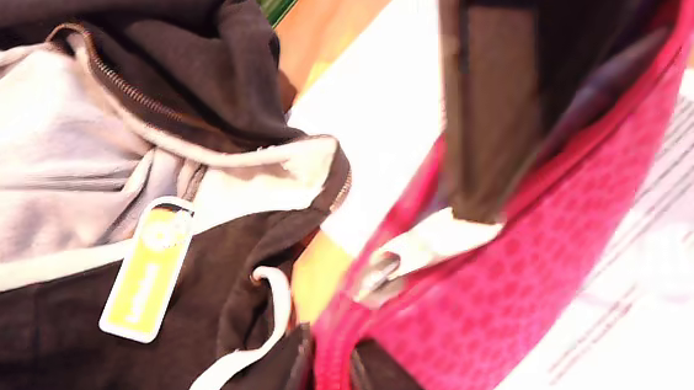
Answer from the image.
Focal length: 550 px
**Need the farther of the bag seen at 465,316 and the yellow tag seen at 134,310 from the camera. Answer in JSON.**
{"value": "yellow tag"}

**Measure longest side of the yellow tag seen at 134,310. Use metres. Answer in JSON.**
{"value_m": 0.102}

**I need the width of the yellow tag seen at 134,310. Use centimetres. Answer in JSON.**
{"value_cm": 3.6}

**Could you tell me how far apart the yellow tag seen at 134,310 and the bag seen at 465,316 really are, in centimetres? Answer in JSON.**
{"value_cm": 27.9}

